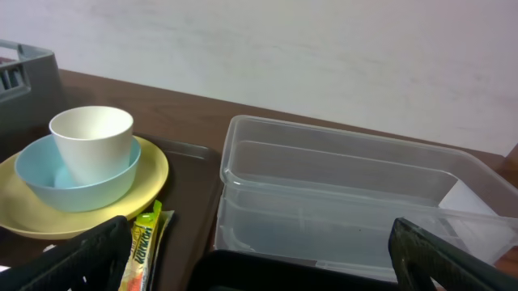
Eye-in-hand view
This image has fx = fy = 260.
For this image, determine the depth of the small white cup.

approx. 29.6 cm

How far ahead of the fingertips is the light blue bowl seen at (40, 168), measured along the gripper's pointing direction?

approx. 17.5 cm

How far do I need to slide sideways to line up with the brown tray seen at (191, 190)?

left 8.7 cm

Relative to where the hand is now, is the light blue bowl left or right?

left

If I'm looking through this camera, how far away is the brown tray?

approx. 34.5 cm

